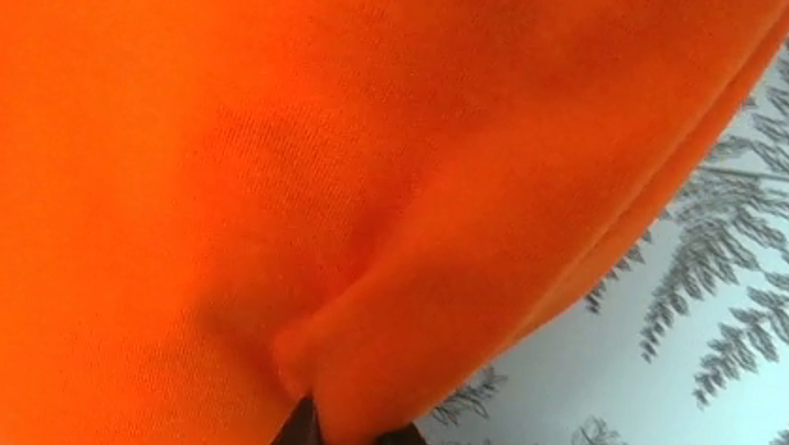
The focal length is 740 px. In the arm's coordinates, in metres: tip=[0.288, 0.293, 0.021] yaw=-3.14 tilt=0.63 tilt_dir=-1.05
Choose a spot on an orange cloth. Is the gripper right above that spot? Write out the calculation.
Orange cloth: at (145, 149)
Going straight down, the gripper lands at: (351, 412)
Error right in the image ~ -0.042 m
Error up in the image ~ 0.051 m
Image right, in the arm's axes = (cos(yaw), sin(yaw)) = (cos(-3.14), sin(-3.14)) = (-1.000, -0.002)
Image up, in the arm's axes = (-sin(yaw), cos(yaw)) = (0.002, -1.000)
Move = error right * image right + error up * image up = -0.042 * (-1.000, -0.002) + 0.051 * (0.002, -1.000) = (0.042, -0.051) m
New position = tip + move = (0.288, 0.293) + (0.042, -0.051) = (0.330, 0.242) m
Distance to move = sqrt(0.042**2 + (-0.051)**2) = 0.066 m
Lined up (within 0.02 m)? 0.066 >= 0.02, so no
